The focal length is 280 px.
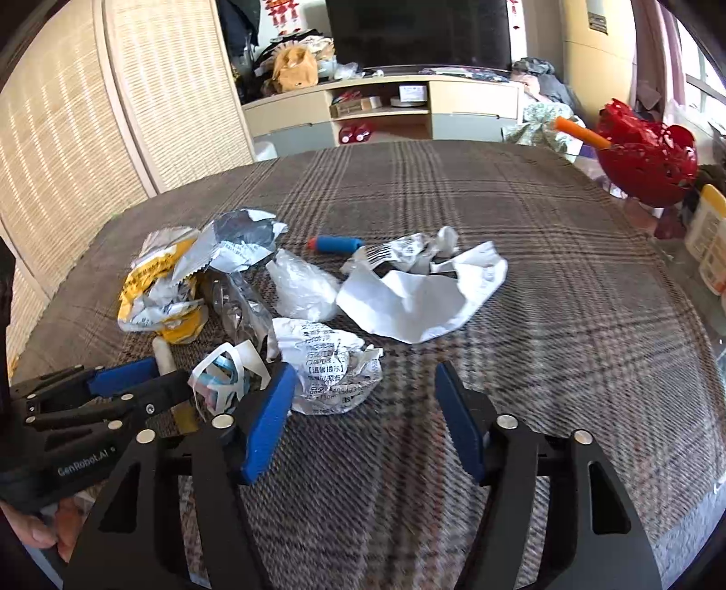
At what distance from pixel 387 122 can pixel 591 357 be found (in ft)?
5.139

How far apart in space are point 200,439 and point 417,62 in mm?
1823

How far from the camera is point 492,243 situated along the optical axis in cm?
20.0

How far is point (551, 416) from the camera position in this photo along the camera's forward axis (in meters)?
0.107

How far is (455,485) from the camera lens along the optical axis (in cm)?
9.7

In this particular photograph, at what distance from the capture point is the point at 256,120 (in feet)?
3.915

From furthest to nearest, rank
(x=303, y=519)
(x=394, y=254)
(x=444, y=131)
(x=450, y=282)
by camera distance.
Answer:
(x=444, y=131)
(x=394, y=254)
(x=450, y=282)
(x=303, y=519)

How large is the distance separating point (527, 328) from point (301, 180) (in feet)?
1.014

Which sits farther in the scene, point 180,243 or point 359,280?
point 180,243

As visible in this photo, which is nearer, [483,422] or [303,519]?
[483,422]

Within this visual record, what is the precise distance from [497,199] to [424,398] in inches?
8.57

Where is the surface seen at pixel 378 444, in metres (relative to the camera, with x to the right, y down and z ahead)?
(0.007, 0.067, 0.116)

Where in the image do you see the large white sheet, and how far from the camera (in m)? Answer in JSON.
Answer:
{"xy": [418, 300], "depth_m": 0.149}

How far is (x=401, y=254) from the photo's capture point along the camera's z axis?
169 millimetres

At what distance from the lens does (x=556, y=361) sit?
4.98 inches

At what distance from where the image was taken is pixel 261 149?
3.533 feet

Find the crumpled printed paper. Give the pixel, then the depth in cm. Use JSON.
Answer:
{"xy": [331, 368], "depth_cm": 11.9}

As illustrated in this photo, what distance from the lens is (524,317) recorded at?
0.150 meters

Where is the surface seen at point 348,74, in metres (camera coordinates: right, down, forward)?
(-0.071, -1.131, 1.074)
